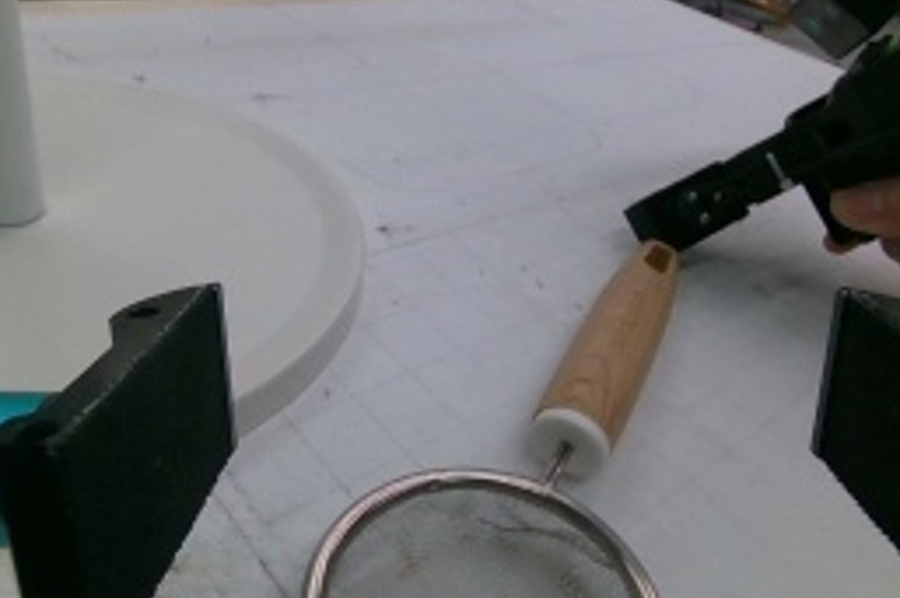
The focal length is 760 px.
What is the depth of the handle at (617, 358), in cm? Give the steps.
Physical size ~ 2.1 cm
Edge pixels: (576, 338), (644, 372)
Size in pixels = sqrt((644 - 576)**2 + (372 - 338)**2) = 76 px
Depth = focal length * physical size / size in pixels = 760 * 2.1 / 76 = 21.0 cm
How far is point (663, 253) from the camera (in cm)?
26.9
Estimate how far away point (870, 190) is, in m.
0.256
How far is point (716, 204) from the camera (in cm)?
27.7
